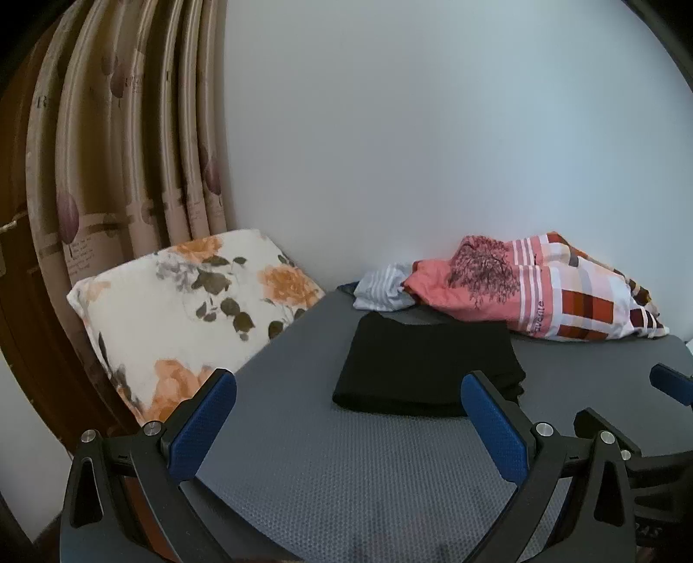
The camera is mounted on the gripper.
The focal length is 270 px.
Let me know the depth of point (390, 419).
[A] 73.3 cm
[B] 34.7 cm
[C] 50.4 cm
B
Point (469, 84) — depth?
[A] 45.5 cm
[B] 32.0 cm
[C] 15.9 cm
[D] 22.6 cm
A
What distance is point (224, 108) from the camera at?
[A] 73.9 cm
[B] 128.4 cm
A
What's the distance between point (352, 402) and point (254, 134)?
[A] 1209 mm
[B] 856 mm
B
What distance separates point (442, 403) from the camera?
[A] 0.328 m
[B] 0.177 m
A
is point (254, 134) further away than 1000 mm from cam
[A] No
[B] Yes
A
